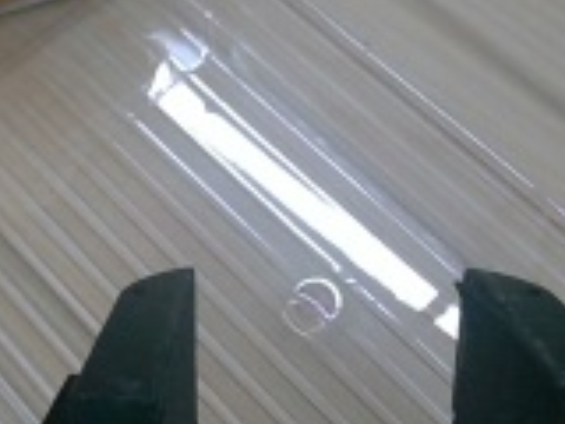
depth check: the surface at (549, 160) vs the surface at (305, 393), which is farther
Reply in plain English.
Given the surface at (549, 160) and the surface at (305, 393), the farther one from the lens is the surface at (549, 160).
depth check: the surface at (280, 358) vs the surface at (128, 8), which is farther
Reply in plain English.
Given the surface at (280, 358) and the surface at (128, 8), the farther one from the lens is the surface at (128, 8).
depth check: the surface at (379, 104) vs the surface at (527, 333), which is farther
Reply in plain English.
Given the surface at (379, 104) and the surface at (527, 333), the farther one from the lens is the surface at (379, 104).
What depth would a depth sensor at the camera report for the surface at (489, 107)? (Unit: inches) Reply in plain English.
The camera is separated from the surface at (489, 107) by 9.8 in.
